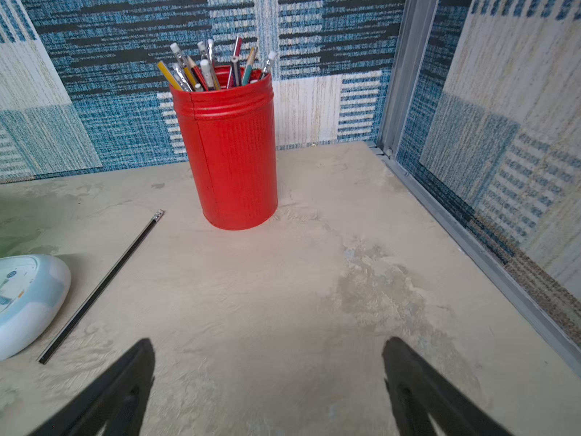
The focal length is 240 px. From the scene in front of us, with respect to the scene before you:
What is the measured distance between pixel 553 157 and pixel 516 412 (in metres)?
0.21

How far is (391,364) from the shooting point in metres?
0.10

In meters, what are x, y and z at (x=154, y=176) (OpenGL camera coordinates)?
(-0.236, 0.066, -0.403)

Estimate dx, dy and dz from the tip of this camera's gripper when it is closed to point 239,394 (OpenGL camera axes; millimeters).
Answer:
(-31, -73, -86)

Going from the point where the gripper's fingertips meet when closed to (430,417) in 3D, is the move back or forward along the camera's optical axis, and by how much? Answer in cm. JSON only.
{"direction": "back", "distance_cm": 1.9}

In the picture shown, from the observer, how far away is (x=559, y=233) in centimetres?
26.1

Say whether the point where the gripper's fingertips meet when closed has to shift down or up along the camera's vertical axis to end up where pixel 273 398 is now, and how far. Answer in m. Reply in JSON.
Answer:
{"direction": "down", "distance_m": 0.074}

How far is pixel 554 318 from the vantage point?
0.27 metres

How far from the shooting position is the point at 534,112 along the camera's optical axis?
10.34 inches

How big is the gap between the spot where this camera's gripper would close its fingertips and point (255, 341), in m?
0.13

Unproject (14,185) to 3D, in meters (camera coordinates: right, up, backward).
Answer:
(-0.488, 0.054, -0.389)

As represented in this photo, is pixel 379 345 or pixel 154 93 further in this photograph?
pixel 154 93

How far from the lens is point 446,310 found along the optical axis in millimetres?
235

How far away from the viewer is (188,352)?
20.1 cm

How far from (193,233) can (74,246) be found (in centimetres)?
14.9

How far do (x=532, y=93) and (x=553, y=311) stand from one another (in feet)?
0.67

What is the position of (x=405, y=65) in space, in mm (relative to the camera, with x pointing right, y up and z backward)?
(189, 237, -426)

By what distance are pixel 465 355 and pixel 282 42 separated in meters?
0.44

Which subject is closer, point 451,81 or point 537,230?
point 537,230

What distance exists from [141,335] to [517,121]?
0.42 meters

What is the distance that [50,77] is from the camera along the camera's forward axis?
1.170 feet

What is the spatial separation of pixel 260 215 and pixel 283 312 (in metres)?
0.12

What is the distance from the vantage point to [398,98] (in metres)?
0.45

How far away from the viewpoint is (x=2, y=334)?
0.18 meters

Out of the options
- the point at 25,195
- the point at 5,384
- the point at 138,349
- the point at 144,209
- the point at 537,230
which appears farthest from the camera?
the point at 25,195

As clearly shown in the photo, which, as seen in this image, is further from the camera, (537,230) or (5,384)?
(537,230)

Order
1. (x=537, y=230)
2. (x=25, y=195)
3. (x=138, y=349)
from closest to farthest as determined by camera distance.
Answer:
(x=138, y=349) → (x=537, y=230) → (x=25, y=195)
